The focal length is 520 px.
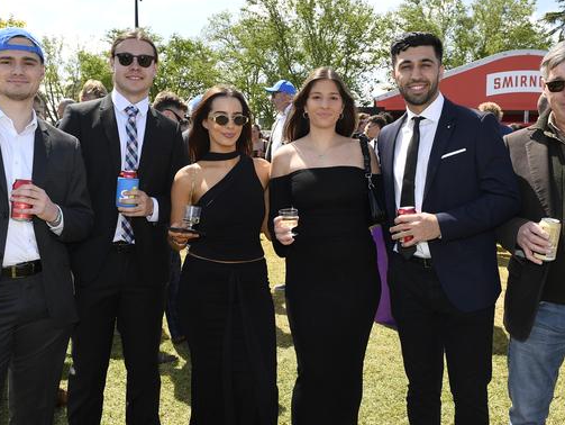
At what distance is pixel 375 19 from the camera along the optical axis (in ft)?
137

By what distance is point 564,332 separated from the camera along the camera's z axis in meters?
2.86

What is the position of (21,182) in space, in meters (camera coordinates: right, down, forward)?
(-1.24, -0.14, 2.50)

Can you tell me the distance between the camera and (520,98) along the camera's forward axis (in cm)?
2156

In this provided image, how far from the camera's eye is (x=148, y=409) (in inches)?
138

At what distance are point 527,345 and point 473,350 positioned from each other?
0.30 m

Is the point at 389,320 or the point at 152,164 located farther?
the point at 389,320

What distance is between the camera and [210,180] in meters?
3.39

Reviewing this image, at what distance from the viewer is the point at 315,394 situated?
11.1 feet

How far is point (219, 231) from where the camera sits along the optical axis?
3300mm

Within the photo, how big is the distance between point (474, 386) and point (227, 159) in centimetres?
205

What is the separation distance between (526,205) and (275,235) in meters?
1.45

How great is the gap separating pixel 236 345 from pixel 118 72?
1.92 meters

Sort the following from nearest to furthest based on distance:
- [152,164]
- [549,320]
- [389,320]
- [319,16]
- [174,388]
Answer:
[549,320] → [152,164] → [174,388] → [389,320] → [319,16]

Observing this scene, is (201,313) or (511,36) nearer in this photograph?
(201,313)

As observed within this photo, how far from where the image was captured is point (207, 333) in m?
3.29

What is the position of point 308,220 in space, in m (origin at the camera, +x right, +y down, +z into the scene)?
(0.16, 0.05, 3.32)

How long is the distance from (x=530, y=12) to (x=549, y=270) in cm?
5174

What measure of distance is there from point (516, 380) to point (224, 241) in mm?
1916

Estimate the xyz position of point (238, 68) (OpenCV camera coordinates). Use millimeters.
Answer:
(-3885, -12801, 46385)

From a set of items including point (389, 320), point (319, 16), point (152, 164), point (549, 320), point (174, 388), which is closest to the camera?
point (549, 320)

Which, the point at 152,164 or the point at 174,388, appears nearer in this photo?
the point at 152,164

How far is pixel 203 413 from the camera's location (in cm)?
329
